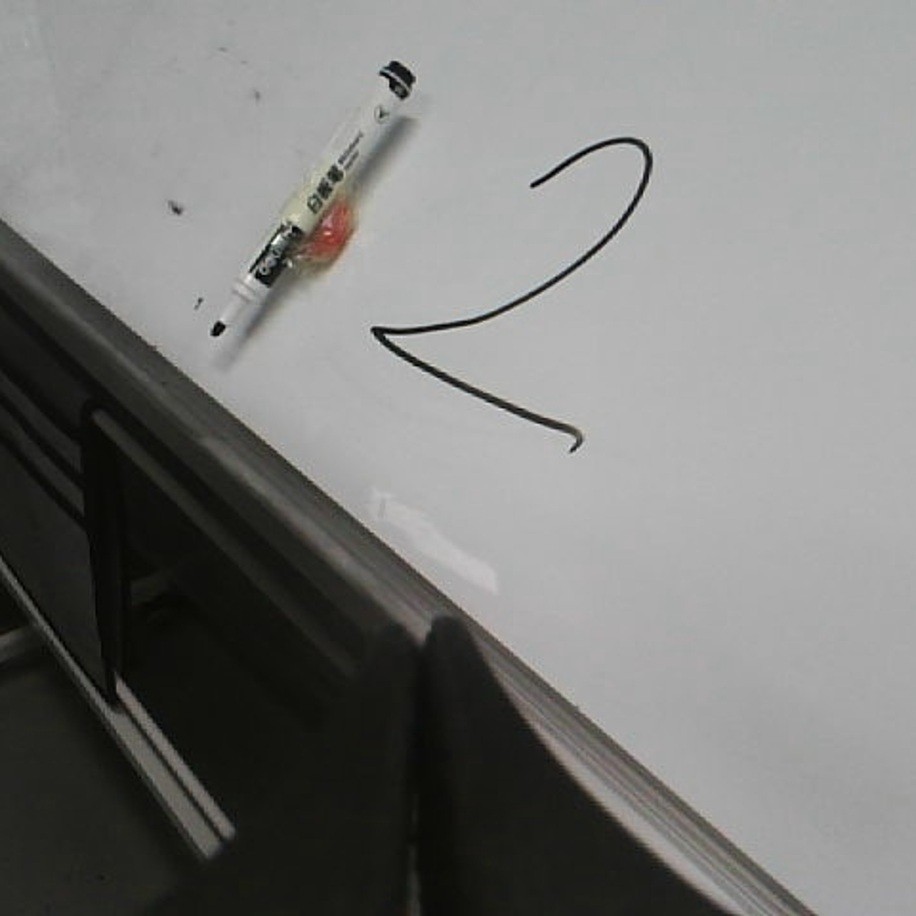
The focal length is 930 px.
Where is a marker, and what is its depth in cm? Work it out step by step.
Location: (359, 134)
Edge pixels: (215, 334), (408, 68)
Apparent span = sqrt((408 - 215)**2 + (334 - 68)**2) = 329 px
Physical span ~ 13.7 cm
Depth = focal length * physical span / apparent span = 930 * 13.7 / 329 = 38.7 cm
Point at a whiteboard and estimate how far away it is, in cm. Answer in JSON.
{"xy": [771, 577], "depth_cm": 27.3}
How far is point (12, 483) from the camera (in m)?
0.793
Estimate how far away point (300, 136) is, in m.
0.441
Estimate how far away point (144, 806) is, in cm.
118.9
